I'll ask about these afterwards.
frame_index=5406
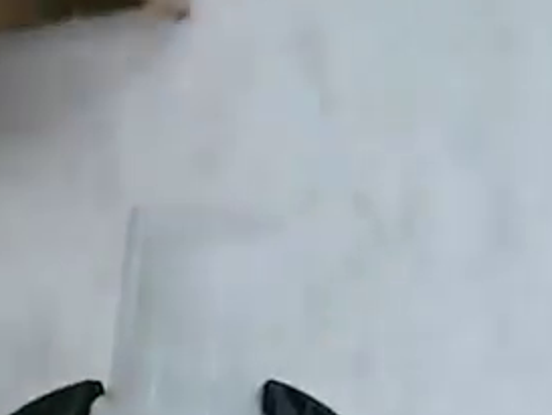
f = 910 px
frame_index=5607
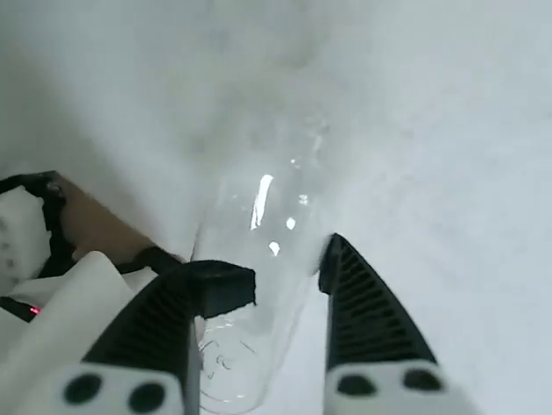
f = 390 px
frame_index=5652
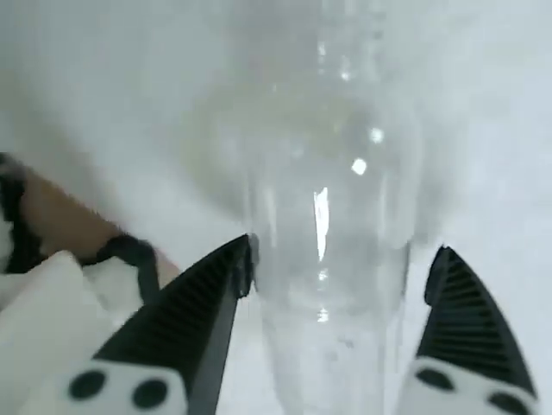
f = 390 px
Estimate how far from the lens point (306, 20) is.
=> 11.7 cm
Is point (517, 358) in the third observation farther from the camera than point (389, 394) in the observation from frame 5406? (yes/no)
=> no
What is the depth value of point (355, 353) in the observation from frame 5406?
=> 21.1 cm
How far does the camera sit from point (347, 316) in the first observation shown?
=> 21.0 cm
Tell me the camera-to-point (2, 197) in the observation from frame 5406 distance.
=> 20.3 cm
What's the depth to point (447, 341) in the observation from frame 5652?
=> 8.7 cm
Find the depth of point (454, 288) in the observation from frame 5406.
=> 21.1 cm
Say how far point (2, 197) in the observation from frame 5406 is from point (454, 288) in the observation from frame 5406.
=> 10.4 cm
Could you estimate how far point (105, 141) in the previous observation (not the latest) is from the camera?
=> 14.0 cm
